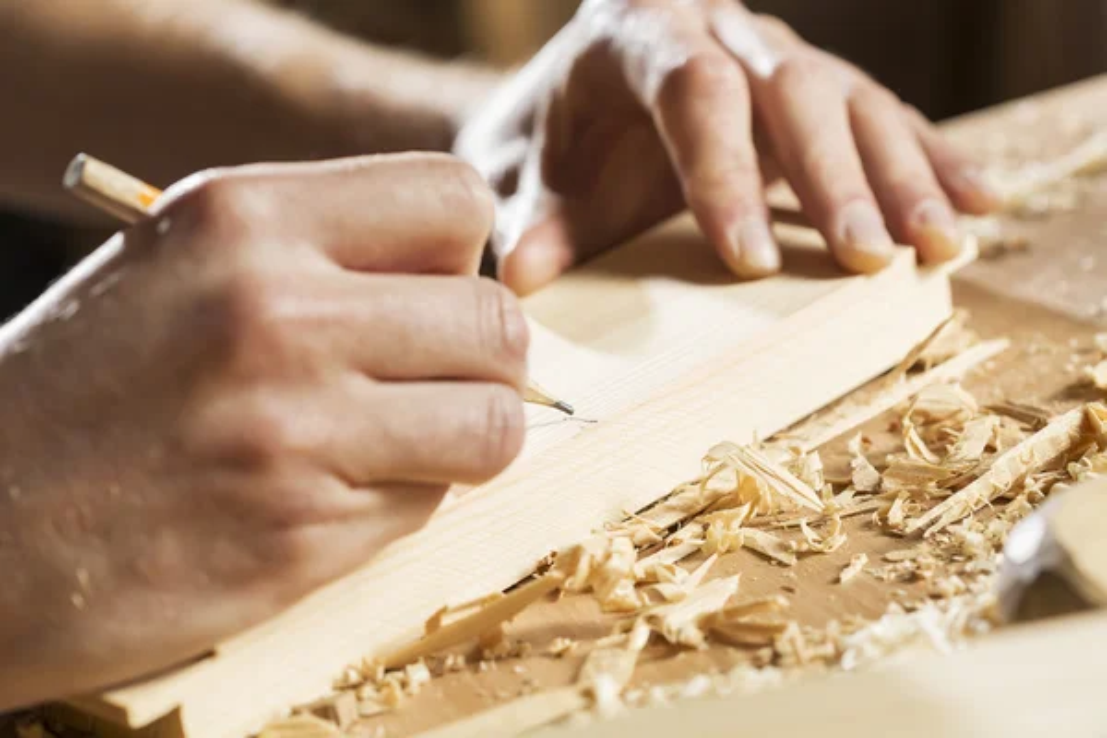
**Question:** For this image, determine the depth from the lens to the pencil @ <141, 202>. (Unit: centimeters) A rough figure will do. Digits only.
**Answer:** 49

